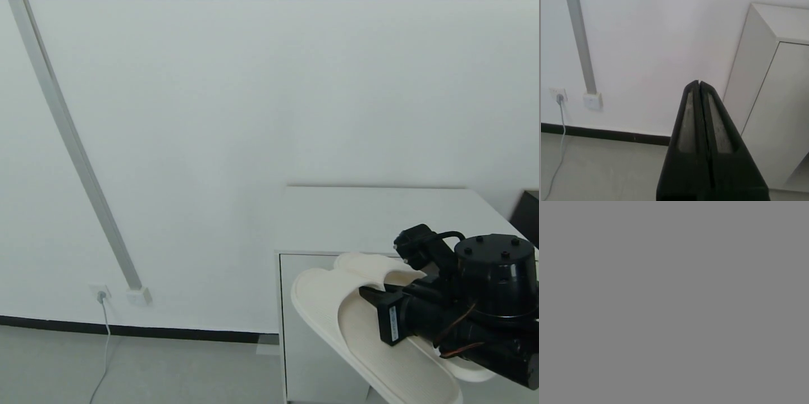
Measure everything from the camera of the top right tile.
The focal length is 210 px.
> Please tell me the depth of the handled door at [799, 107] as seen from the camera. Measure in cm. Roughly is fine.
55 cm.
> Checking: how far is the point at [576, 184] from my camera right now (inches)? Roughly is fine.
37 in.
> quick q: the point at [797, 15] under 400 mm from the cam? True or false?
False.
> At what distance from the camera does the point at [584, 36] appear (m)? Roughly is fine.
0.75 m.
